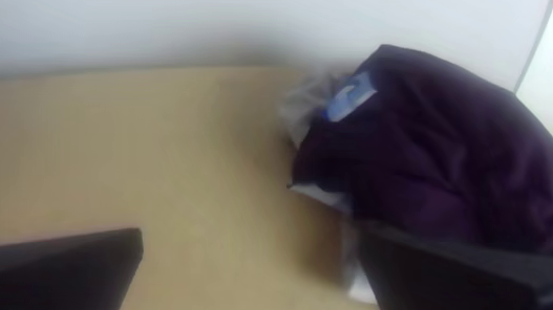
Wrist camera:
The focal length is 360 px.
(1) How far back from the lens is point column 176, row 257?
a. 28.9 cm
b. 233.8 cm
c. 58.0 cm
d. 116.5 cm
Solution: a. 28.9 cm
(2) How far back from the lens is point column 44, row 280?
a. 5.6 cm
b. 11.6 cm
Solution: a. 5.6 cm
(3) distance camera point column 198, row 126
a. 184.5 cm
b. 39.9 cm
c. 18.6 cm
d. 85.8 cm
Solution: b. 39.9 cm
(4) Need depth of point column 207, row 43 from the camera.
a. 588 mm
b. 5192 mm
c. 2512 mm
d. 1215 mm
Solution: a. 588 mm
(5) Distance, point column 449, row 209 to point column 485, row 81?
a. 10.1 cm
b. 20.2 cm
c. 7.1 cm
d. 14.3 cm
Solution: d. 14.3 cm
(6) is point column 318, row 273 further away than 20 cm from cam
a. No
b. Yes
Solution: b. Yes
